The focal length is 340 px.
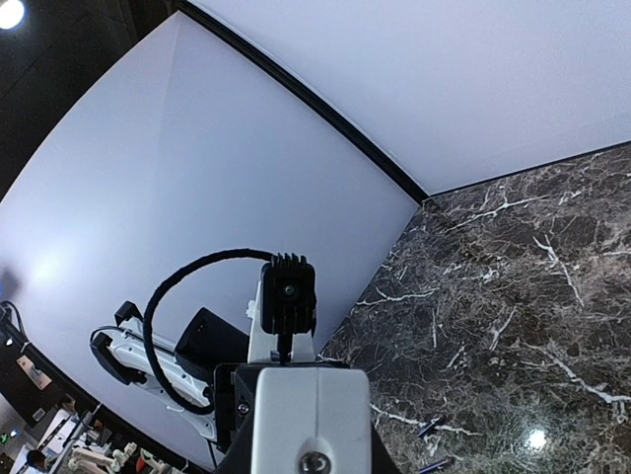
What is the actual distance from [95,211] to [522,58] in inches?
37.61

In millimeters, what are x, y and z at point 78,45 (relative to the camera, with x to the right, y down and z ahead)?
(-2156, -1813, 2339)

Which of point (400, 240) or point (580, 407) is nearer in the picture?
point (580, 407)

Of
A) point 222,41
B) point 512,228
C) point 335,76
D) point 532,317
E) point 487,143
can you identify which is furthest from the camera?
point 222,41

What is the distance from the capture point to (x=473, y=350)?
408 millimetres

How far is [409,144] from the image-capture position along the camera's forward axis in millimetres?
811

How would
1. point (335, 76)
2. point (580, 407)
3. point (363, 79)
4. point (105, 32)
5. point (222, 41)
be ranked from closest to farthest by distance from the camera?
point (580, 407), point (363, 79), point (335, 76), point (222, 41), point (105, 32)

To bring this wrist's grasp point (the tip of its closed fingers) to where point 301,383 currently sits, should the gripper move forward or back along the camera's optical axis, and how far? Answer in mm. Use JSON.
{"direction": "back", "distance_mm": 21}

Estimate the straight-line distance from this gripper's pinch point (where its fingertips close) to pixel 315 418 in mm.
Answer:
30

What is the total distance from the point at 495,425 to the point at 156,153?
0.877 metres

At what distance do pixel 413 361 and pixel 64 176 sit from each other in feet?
2.961

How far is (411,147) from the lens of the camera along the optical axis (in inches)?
32.12

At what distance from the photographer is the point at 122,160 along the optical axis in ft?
2.497

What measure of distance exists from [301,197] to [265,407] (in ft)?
2.691

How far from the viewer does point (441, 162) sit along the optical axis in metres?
0.782

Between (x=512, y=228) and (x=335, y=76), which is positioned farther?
(x=335, y=76)

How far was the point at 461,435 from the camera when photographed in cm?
32.3

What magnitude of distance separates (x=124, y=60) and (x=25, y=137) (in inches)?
99.72

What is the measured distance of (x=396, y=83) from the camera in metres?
0.657

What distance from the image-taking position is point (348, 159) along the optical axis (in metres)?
0.926

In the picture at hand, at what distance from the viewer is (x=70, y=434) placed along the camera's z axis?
2.451 feet

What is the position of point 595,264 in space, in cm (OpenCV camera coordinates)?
(35.2, 3.2, 30.7)

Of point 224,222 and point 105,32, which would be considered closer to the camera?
point 224,222

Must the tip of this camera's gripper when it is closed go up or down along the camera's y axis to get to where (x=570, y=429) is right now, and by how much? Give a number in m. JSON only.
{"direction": "down", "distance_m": 0.129}

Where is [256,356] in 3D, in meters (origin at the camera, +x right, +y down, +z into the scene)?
(-0.037, 0.088, 0.239)

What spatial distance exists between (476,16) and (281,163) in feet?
1.943

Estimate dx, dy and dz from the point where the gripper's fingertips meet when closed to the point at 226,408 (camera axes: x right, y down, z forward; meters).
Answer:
(-0.059, 0.074, 0.130)
